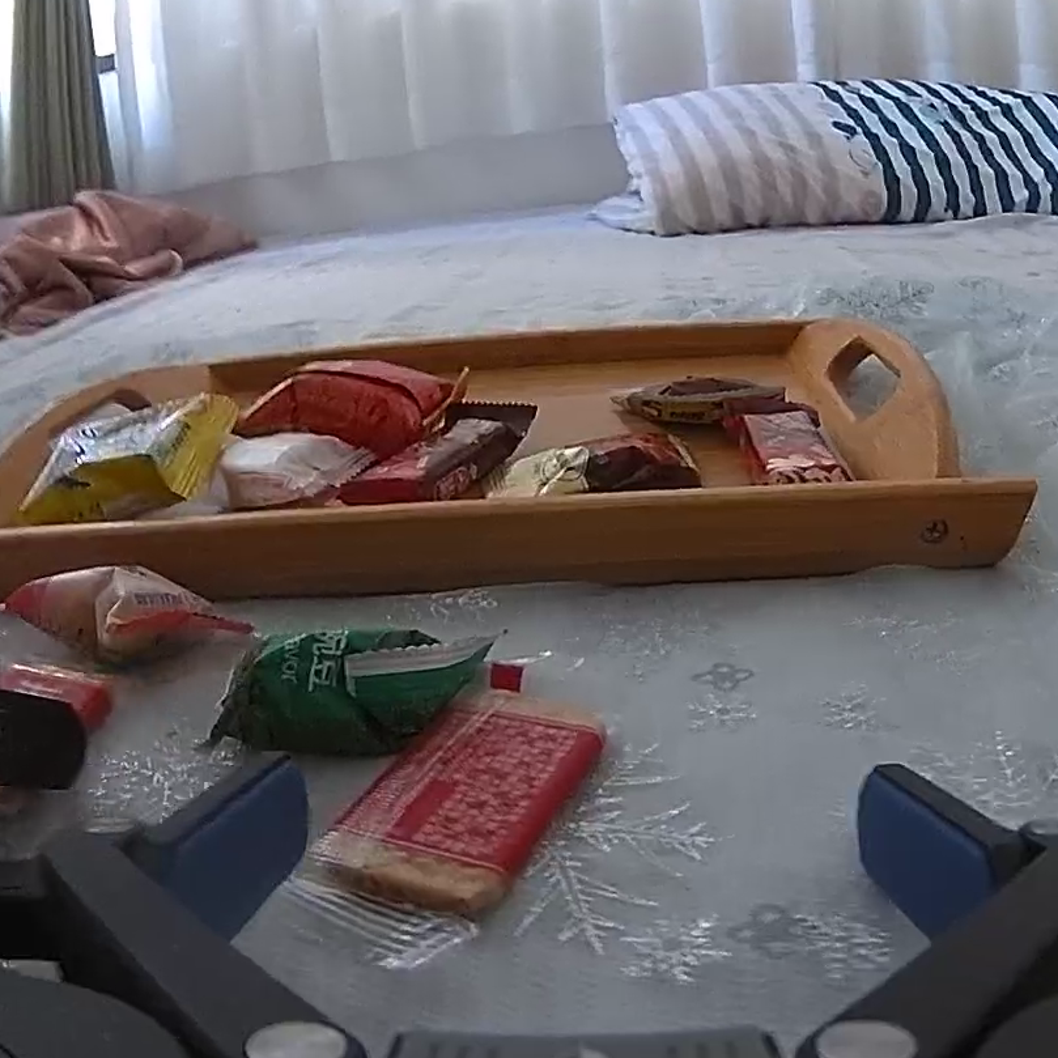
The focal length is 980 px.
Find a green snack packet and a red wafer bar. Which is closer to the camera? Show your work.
Green snack packet: at (352, 688), depth ≈ 18.9 cm
Red wafer bar: at (440, 835), depth ≈ 16.4 cm
Comparison: 16.4 < 18.9
Closer to the camera: red wafer bar
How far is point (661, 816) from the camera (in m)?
0.176
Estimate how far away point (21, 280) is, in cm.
107.1
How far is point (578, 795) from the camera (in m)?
0.184
